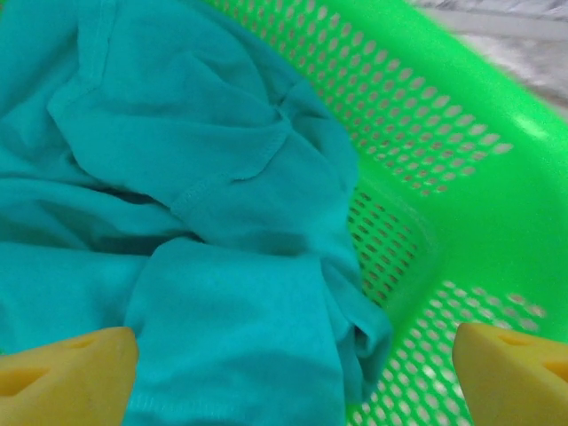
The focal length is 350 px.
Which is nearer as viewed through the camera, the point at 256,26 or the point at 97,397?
the point at 97,397

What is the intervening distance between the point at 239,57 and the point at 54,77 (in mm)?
108

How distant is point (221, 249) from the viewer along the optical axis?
0.148m

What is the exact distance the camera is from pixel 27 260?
0.143 metres

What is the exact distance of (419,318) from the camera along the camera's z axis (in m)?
0.207

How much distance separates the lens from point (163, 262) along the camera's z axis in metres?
0.145

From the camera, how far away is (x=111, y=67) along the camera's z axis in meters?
0.181

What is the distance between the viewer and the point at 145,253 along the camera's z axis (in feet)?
0.536

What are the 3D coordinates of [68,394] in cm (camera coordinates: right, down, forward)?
(-4.3, 3.5, 6.7)

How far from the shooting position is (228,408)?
13.4 cm

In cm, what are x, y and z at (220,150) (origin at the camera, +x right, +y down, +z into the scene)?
(-3.2, -2.9, 16.2)

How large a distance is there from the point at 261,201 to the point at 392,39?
0.310ft

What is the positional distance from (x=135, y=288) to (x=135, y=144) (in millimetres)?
66

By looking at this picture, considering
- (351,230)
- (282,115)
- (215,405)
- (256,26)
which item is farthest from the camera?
(351,230)

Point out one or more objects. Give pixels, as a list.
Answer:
- green mesh basket [497, 133]

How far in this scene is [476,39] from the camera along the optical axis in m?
0.267

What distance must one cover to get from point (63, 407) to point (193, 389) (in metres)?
0.074
